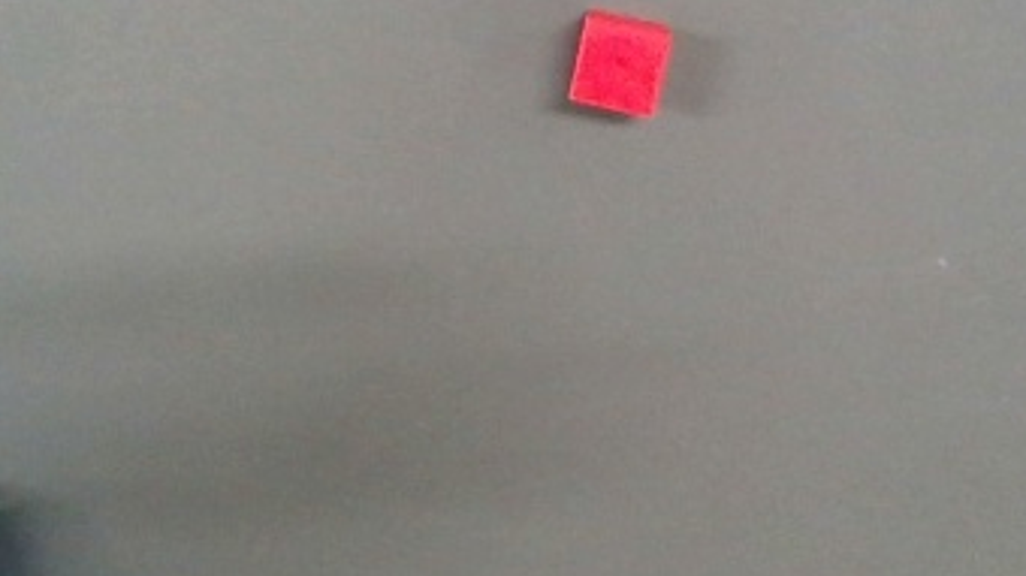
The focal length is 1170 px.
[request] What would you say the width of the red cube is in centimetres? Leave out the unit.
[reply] 3.8
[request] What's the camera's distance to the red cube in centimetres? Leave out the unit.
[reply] 49.2
